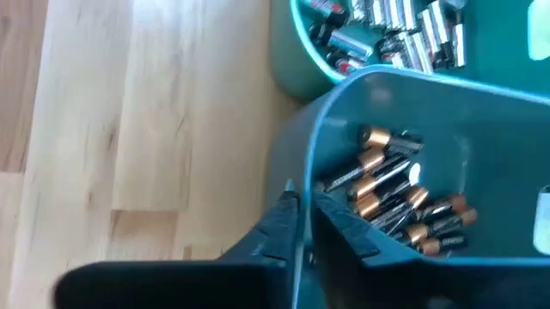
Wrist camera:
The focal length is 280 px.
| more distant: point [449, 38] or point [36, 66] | point [449, 38] |
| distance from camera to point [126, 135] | 16.9 cm |
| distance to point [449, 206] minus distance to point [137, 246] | 5.6 cm |
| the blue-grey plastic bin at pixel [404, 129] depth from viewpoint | 20.8 cm |
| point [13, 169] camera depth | 15.1 cm |
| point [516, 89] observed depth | 21.0 cm |
